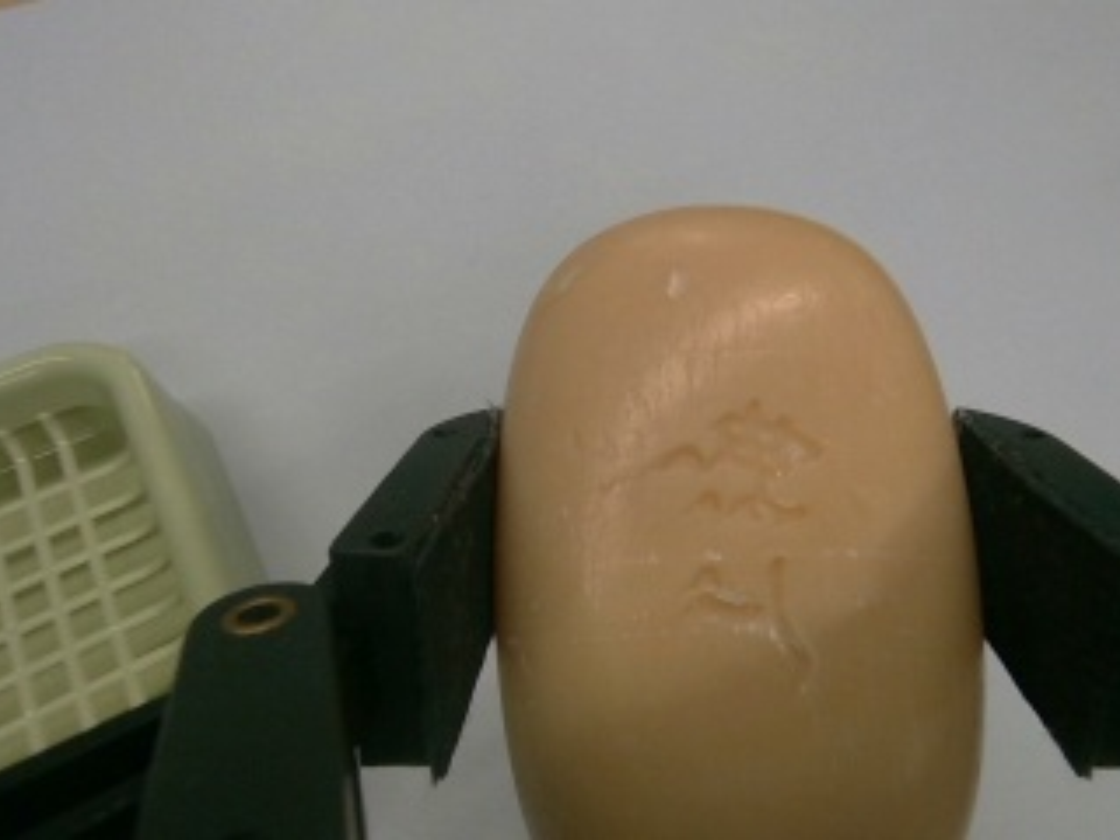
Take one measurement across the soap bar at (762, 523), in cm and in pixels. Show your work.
True size ≈ 5.2 cm
Edge pixels: (498, 523), (967, 523)
Size in pixels = 967 - 498 = 469 px
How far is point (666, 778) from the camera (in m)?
0.071
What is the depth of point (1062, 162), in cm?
27.5
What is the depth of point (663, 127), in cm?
27.0
